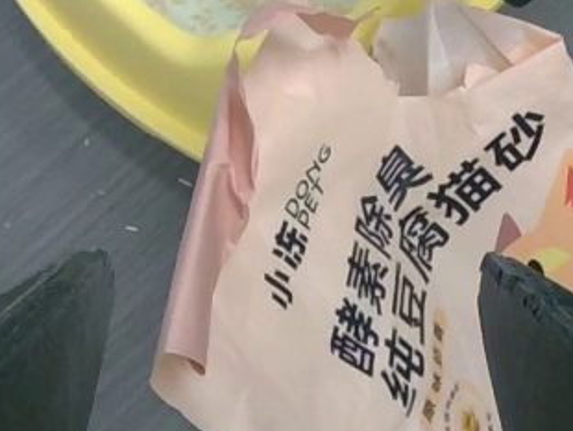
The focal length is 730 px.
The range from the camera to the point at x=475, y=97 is 29.2 centimetres.
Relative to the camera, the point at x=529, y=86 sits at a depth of 29.4 centimetres.
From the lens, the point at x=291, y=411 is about 23.5 centimetres away.
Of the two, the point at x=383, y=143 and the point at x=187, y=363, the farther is the point at x=383, y=143.
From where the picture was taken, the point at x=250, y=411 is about 22.7 centimetres away.
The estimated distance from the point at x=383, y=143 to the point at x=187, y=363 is 12.2 centimetres.
